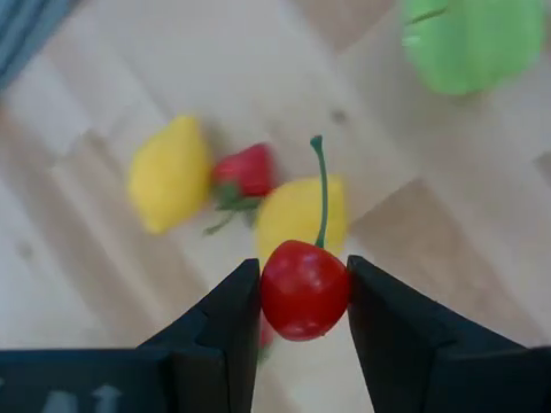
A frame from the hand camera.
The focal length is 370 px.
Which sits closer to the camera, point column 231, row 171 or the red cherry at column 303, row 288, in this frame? The red cherry at column 303, row 288 is the nearer one.
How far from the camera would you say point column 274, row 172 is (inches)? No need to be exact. Point column 274, row 172 sits about 8 inches away.
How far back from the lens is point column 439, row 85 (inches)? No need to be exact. The depth is 6 inches.
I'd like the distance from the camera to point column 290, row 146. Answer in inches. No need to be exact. It's about 8 inches away.
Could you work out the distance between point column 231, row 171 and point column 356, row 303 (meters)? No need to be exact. Approximately 0.11 meters.
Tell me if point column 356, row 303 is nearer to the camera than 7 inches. yes
